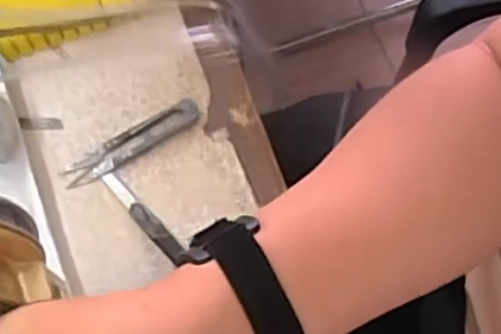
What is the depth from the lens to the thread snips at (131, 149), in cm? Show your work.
Edge pixels: (68, 182), (197, 105)
Physical span parallel to the image plane ~ 10.6 cm
Apparent span = sqrt((197 - 68)**2 + (182 - 105)**2) = 150 px
Focal length ~ 690 px
Distance from the camera = focal length * physical span / apparent span = 690 * 10.6 / 150 = 48.8 cm
